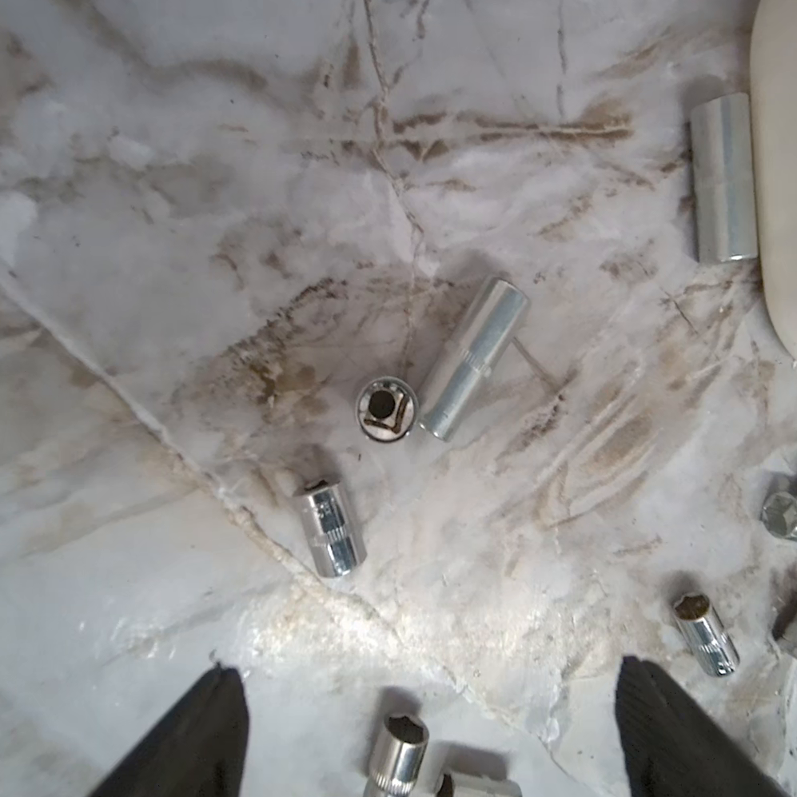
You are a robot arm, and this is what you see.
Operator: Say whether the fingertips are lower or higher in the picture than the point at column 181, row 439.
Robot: lower
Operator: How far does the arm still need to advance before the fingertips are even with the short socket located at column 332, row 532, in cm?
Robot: approx. 5.7 cm
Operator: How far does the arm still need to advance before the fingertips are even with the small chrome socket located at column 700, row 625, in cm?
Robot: approx. 6.7 cm
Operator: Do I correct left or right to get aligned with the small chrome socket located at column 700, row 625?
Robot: right
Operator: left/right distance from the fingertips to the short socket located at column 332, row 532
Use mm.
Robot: left by 29 mm
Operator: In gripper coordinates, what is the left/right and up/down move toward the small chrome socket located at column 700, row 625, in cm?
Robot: right by 9.1 cm, down by 6.2 cm
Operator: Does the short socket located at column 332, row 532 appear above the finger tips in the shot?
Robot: yes
